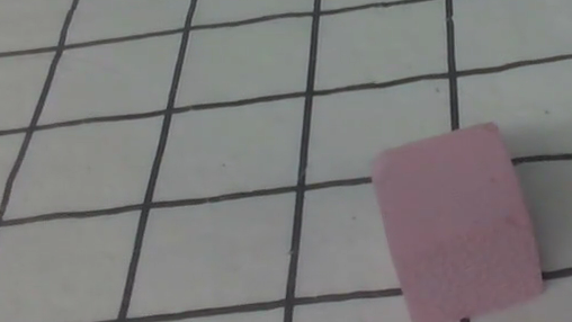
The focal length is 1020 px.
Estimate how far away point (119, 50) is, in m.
0.37
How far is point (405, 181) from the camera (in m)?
0.26
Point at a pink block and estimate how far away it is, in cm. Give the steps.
Location: (448, 190)
Opposite edges: (432, 138), (482, 313)
Apparent size = sqrt((482 - 432)^2 + (313 - 138)^2) = 182 px
Real size ≈ 4.8 cm
Depth = focal length * real size / apparent size = 1020 * 4.8 / 182 = 26.9 cm
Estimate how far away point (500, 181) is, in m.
0.25
